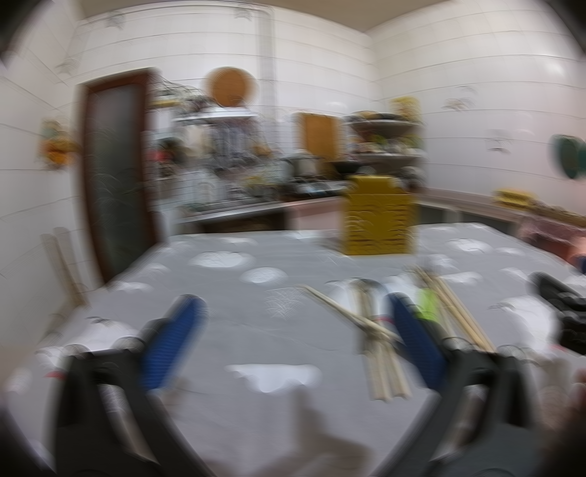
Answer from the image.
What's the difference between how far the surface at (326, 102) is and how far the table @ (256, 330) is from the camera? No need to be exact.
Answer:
Roughly 1.61 m.
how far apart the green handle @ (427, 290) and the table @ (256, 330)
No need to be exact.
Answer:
Roughly 0.24 m.
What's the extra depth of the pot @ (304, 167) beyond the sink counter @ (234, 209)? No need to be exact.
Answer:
Roughly 0.31 m.
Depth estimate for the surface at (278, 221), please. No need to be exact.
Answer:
Roughly 1.37 m.
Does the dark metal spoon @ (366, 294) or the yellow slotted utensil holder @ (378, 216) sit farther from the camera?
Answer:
The yellow slotted utensil holder.
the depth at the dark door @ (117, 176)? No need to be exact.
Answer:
Roughly 1.23 m.
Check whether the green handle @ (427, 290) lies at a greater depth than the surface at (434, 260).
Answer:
Nope.
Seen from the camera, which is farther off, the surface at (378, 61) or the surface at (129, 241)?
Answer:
The surface at (378, 61).
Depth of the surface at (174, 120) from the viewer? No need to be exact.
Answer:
Roughly 1.32 m.
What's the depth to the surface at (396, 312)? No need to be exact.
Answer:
Roughly 0.10 m.
